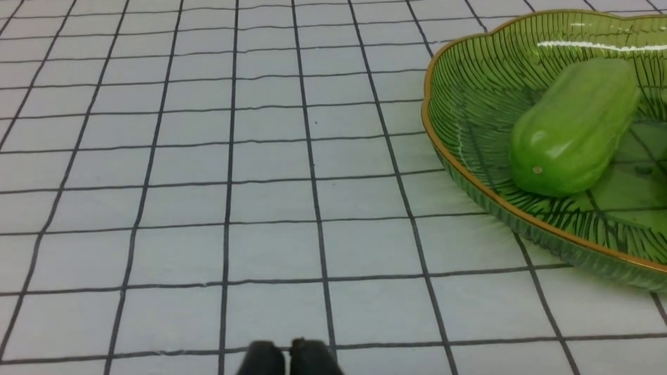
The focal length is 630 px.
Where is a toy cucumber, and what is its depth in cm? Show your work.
Position in the image: (568, 131)
Edges: (536, 104), (616, 148)
Apparent span = sqrt((616 - 536)**2 + (148 - 104)**2) = 91 px
Real span ~ 4.5 cm
Distance from the camera = focal length * real span / apparent span = 630 * 4.5 / 91 = 31.2 cm
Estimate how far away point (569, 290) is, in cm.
28.8
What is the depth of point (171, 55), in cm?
47.1
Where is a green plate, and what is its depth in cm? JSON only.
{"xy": [622, 230], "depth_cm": 31.2}
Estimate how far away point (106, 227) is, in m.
0.330
